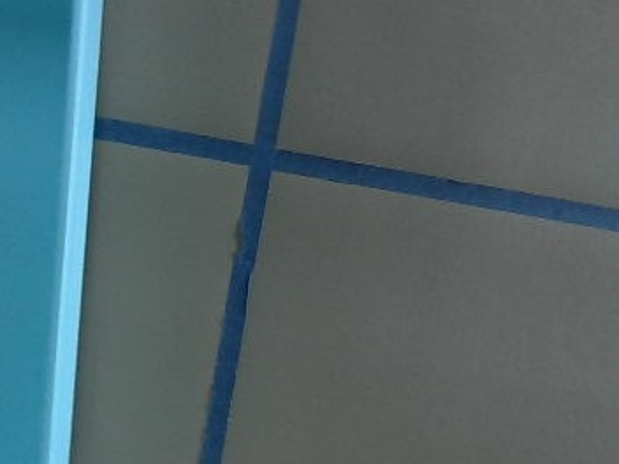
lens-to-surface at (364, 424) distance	38 cm
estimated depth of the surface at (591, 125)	40 cm
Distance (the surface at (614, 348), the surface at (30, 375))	27 cm
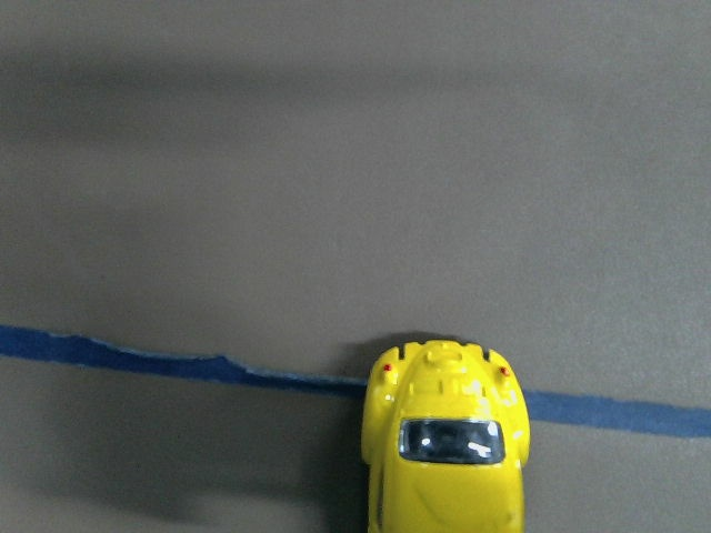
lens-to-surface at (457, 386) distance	14 cm
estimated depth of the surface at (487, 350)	15 cm
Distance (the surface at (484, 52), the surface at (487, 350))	9 cm
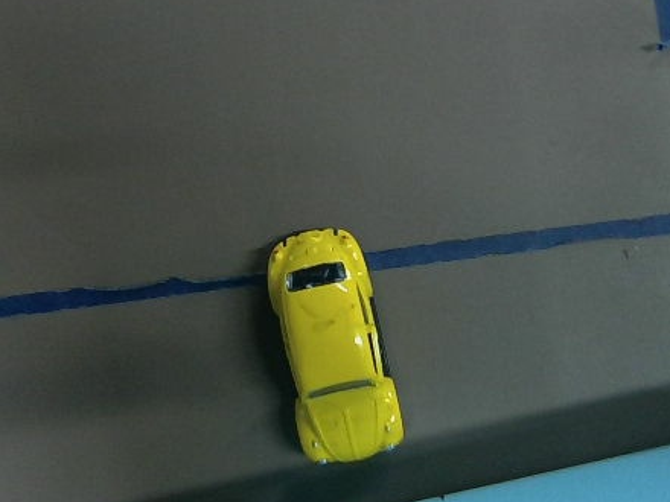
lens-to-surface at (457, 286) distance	34 cm
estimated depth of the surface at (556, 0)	34 cm
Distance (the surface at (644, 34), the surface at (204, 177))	22 cm
